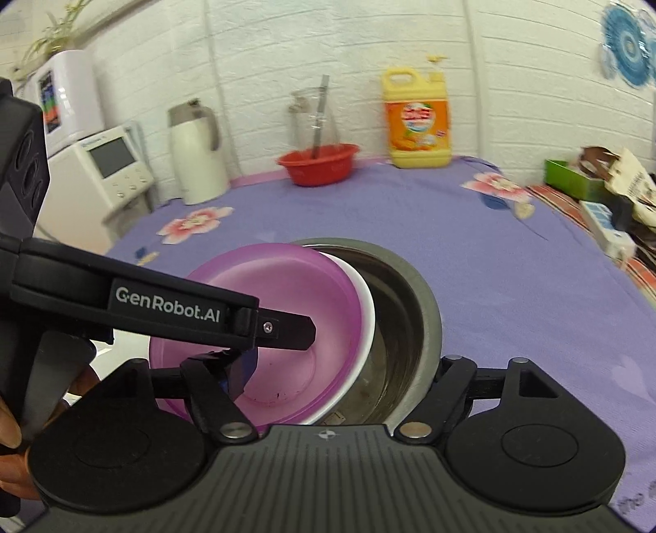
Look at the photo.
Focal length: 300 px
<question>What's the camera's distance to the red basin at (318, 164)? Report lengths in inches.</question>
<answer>23.3</answer>
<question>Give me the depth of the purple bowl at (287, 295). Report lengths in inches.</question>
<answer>5.7</answer>
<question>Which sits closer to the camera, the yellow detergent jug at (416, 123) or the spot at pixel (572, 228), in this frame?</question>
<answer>spot at pixel (572, 228)</answer>
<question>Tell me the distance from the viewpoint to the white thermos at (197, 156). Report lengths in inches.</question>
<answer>25.7</answer>
